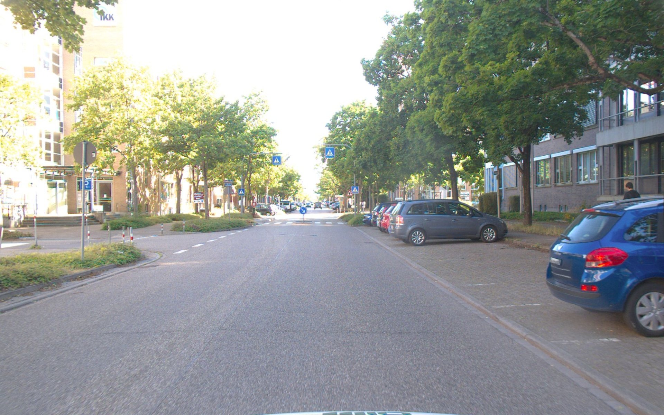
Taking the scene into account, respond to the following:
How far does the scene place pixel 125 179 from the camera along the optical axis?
49.8m

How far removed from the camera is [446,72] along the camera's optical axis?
48.5 ft

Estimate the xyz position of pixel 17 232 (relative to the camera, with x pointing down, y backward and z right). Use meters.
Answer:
(1.74, -36.35, -20.86)

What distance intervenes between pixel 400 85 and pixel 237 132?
44.1 feet

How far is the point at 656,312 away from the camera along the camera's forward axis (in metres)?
6.28

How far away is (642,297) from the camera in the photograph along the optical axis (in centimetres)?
631

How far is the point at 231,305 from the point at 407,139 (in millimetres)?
25056

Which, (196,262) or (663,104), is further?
(663,104)

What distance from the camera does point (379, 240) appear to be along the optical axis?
24.5 meters

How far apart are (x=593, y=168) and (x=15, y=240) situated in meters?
36.7

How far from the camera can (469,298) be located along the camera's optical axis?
9.43m

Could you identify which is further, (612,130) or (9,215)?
(9,215)

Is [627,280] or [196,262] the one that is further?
[196,262]

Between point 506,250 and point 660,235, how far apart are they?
1080cm

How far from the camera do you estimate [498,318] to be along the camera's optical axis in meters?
7.85

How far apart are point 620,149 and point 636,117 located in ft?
12.6

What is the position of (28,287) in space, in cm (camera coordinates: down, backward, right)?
(152, -1070, -593)

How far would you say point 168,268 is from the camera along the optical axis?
1474 cm

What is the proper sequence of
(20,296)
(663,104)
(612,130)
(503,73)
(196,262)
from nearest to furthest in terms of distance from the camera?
1. (20,296)
2. (196,262)
3. (503,73)
4. (663,104)
5. (612,130)

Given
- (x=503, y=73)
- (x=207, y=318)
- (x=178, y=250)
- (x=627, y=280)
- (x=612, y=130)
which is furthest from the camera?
(x=612, y=130)

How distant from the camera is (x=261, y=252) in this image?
18243 millimetres

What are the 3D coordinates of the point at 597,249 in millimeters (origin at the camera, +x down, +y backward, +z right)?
(507, -6497, 3025)

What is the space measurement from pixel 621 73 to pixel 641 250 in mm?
8862
